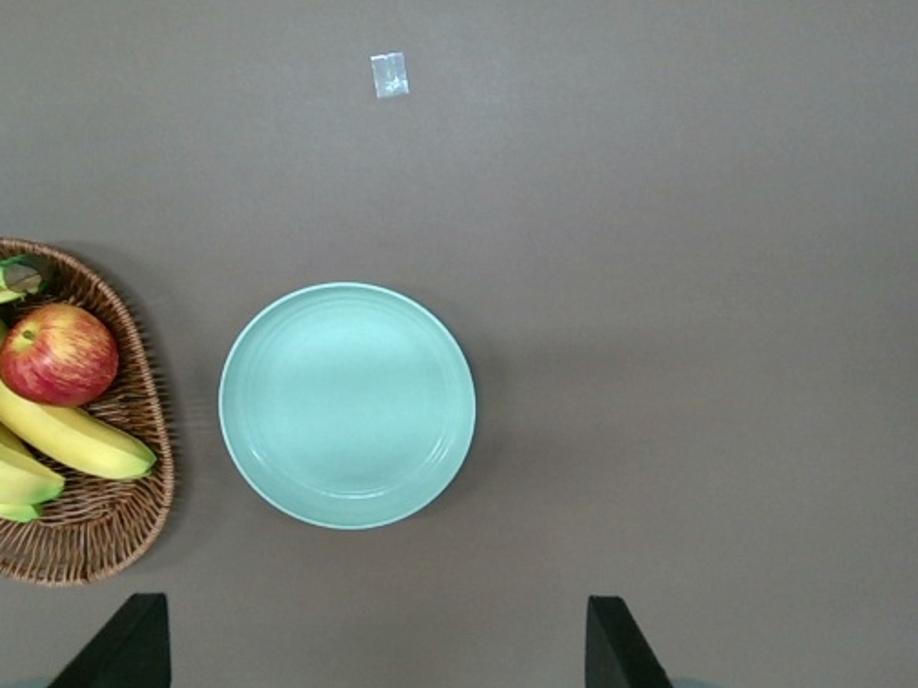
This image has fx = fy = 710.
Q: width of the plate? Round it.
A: It measures about 0.20 metres.
